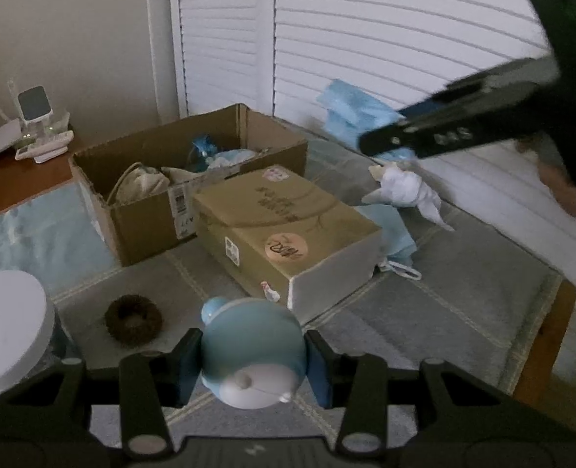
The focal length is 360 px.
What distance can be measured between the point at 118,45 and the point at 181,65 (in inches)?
7.34

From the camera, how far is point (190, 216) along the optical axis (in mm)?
326

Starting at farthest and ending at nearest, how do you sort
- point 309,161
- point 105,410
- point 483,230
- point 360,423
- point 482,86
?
point 309,161 → point 483,230 → point 482,86 → point 105,410 → point 360,423

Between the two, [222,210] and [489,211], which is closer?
[222,210]

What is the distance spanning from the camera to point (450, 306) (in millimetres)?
290

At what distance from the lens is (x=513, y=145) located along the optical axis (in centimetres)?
33.9

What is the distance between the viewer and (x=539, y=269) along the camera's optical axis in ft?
1.077

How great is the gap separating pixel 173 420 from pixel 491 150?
408 millimetres

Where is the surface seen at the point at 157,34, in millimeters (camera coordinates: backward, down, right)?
(-858, -559, -347)

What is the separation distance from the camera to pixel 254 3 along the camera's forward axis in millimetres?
592

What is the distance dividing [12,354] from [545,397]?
399 millimetres

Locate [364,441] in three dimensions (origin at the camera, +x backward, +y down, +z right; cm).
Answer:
(-6.1, 3.9, 1.5)

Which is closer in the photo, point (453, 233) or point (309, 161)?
point (453, 233)

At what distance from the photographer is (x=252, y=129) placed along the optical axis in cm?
44.8

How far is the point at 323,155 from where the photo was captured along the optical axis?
481 mm

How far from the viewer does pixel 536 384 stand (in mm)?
224

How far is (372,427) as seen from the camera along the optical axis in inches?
2.57

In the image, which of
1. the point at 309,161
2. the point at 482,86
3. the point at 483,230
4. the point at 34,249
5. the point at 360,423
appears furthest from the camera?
the point at 309,161

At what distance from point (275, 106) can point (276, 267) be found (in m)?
0.467

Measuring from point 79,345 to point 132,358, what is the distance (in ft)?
0.643

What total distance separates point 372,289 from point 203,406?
0.166m

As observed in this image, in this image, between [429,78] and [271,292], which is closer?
[271,292]

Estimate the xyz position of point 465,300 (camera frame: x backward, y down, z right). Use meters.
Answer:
(-0.294, 0.057, 0.159)
